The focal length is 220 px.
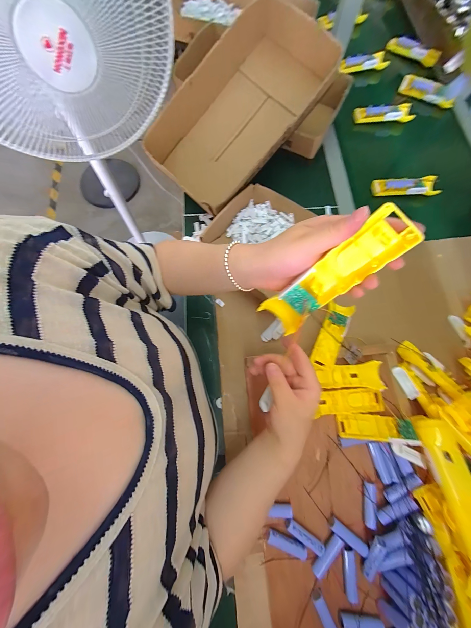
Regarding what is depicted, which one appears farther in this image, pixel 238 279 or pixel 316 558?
pixel 316 558

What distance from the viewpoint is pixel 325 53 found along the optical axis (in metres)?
0.469

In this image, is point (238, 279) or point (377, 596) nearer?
point (238, 279)

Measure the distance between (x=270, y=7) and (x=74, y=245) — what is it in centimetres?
67.5

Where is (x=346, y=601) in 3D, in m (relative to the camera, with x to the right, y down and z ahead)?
(0.179, 0.466, 0.361)

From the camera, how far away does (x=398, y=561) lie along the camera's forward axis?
344 mm

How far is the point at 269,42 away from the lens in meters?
0.518

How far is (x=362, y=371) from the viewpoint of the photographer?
0.431 metres

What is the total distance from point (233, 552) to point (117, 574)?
210mm

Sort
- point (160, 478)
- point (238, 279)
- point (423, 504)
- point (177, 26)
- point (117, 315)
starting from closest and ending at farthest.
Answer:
point (160, 478) → point (117, 315) → point (238, 279) → point (423, 504) → point (177, 26)

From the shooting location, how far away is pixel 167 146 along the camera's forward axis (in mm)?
540

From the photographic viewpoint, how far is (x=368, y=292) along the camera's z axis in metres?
0.595

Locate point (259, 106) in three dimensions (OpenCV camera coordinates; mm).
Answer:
(60, -511, 549)

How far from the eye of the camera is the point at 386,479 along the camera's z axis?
0.385 metres

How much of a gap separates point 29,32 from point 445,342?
35.25 inches

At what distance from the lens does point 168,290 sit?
36.9 cm

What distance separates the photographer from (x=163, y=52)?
16.65 inches

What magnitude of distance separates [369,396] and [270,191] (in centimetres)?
48.7

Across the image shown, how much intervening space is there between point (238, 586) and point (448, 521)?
345mm

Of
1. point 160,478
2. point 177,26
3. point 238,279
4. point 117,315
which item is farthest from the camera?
point 177,26

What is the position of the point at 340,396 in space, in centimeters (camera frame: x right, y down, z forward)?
(20.1, 15.7, 42.4)

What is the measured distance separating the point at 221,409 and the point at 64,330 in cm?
33.2
